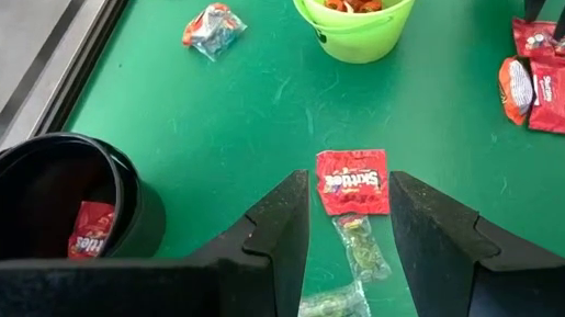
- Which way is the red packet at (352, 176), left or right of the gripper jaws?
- Right.
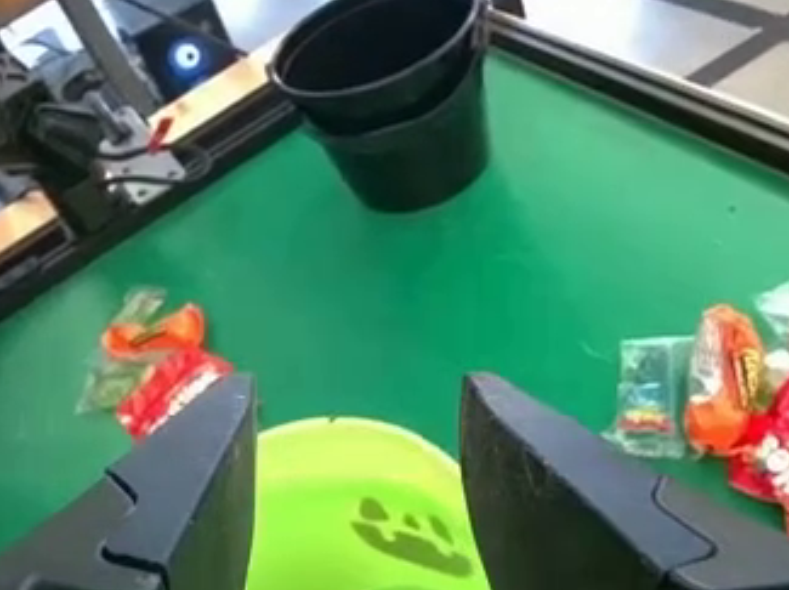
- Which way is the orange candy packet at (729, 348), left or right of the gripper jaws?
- Right.
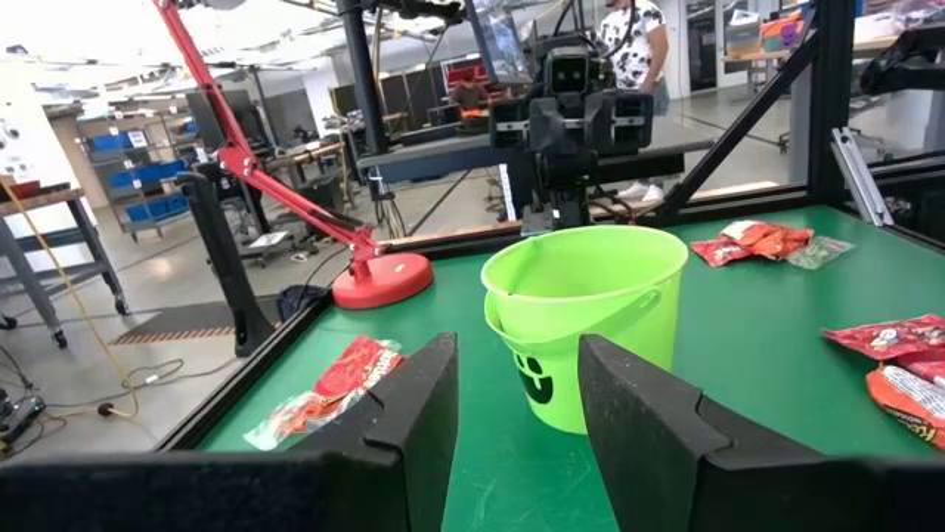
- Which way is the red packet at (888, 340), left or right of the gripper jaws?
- Right.
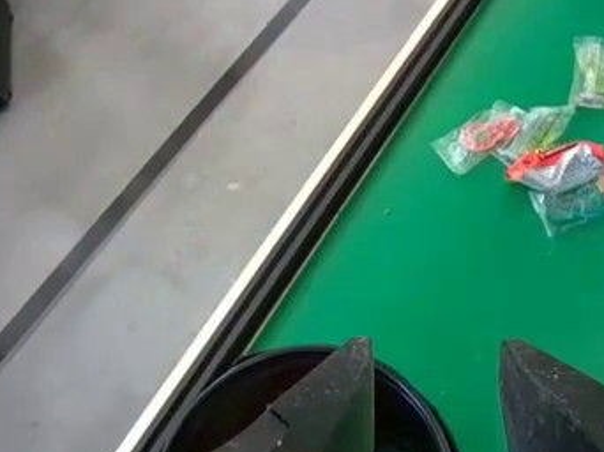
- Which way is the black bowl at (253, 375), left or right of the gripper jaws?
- Left.
